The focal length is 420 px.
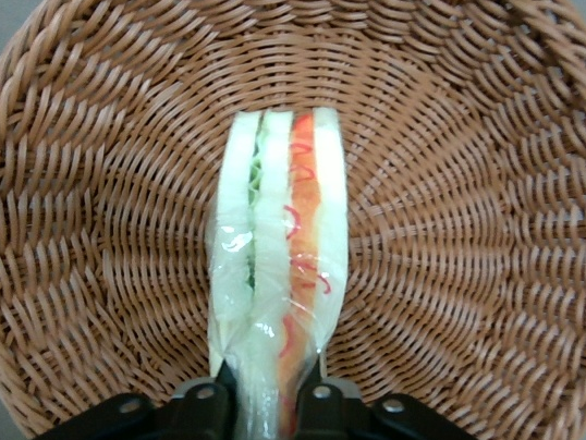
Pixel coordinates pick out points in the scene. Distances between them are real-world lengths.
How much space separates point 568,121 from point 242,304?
15.4 centimetres

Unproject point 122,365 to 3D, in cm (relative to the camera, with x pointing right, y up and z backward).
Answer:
(-9.0, -7.7, -22.4)

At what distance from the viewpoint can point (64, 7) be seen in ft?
0.542

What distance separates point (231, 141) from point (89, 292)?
0.120 m

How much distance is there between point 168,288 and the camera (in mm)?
223

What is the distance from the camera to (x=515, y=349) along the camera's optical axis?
8.15 inches

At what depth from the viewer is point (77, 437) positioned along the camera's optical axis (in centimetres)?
9.9

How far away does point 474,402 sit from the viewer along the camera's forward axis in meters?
0.212

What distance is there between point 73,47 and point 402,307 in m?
0.193

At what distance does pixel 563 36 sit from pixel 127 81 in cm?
18.7

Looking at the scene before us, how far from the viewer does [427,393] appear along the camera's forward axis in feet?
0.737

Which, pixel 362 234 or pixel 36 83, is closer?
pixel 36 83

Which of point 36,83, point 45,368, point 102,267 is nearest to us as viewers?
point 36,83

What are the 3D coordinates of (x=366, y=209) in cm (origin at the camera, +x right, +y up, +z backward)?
(3.7, 0.5, -21.3)

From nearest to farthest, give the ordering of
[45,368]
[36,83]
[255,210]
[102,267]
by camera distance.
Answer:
[255,210], [36,83], [45,368], [102,267]

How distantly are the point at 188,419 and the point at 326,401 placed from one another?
36 millimetres

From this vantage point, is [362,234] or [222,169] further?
[362,234]

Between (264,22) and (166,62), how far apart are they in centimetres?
5.1

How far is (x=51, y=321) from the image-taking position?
204 millimetres

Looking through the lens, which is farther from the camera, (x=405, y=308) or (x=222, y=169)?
(x=405, y=308)

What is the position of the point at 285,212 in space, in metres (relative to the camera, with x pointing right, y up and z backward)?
(-0.002, 0.002, -0.152)

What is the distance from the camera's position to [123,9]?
17.6cm

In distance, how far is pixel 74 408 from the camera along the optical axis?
0.664ft
